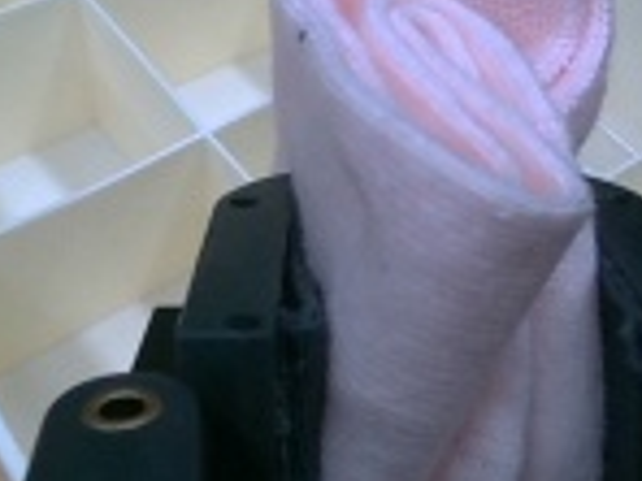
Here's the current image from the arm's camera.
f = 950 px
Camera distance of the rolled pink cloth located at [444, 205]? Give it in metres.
approximately 0.071 m
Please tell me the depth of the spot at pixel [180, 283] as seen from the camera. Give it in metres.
approximately 0.234 m
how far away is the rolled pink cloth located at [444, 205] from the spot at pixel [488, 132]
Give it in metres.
approximately 0.009 m
